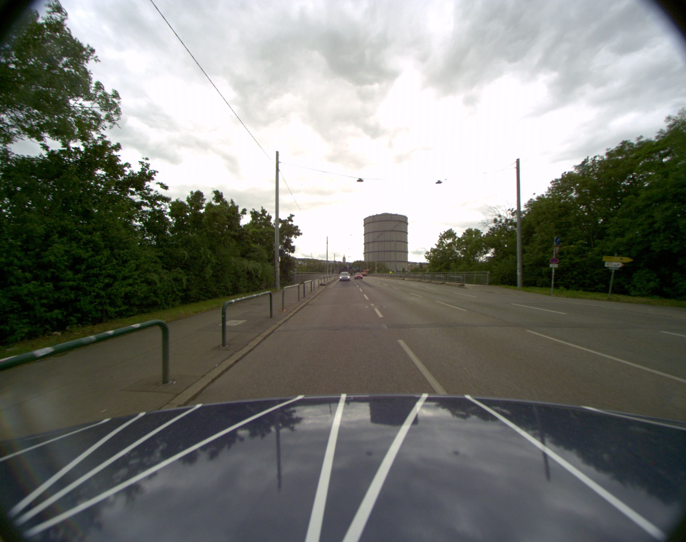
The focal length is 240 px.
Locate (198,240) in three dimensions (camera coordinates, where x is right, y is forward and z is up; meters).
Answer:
(-6.42, 10.61, 1.44)

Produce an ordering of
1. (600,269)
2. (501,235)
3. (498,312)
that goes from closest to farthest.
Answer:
1. (498,312)
2. (600,269)
3. (501,235)

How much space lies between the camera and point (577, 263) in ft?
63.2

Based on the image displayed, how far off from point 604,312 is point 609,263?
860cm

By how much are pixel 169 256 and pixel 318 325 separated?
6723mm

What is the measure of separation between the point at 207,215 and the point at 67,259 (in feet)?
25.5

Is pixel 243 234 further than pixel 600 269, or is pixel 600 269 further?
pixel 600 269

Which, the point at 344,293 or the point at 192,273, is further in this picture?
the point at 344,293

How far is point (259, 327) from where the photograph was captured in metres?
7.01

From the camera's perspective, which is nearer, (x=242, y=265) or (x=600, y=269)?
(x=242, y=265)

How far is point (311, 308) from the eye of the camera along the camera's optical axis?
1113 centimetres

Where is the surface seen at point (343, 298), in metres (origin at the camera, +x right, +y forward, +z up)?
(-0.06, 14.96, -1.55)

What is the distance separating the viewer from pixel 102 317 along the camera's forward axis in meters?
6.88

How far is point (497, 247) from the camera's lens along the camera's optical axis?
29.4m

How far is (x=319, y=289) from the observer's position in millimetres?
19823

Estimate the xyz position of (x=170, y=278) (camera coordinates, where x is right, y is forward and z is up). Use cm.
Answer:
(-627, 868, -17)

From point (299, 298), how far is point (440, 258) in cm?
3357

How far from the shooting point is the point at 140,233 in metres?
9.33

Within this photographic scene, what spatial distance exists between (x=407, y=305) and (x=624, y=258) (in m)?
17.6

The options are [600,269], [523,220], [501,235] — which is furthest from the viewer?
[501,235]

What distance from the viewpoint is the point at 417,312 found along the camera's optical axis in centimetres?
947

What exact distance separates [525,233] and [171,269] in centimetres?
2972

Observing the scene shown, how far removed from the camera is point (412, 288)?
2332 cm
